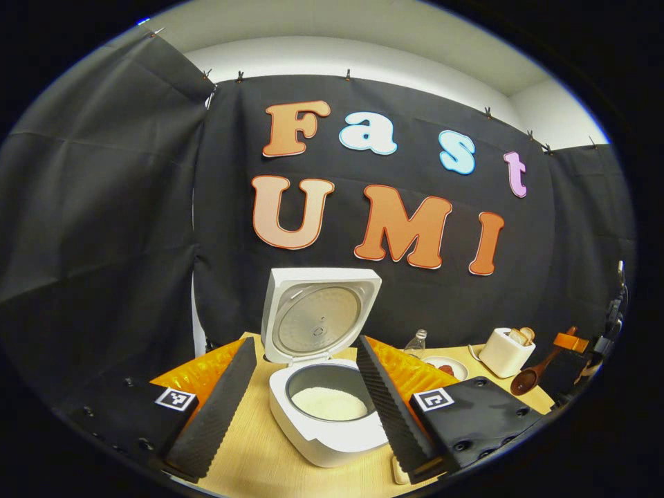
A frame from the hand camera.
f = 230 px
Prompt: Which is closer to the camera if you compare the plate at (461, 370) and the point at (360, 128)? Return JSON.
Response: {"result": "plate at (461, 370)"}

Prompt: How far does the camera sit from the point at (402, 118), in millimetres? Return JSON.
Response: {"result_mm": 759}

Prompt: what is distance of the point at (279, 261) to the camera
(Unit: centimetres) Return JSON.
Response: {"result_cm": 84.8}

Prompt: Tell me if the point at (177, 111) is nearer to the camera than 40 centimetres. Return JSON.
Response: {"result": false}

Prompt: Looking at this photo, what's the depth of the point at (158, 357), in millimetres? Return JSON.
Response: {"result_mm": 559}

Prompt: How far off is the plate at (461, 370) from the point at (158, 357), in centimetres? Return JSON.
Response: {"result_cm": 114.2}

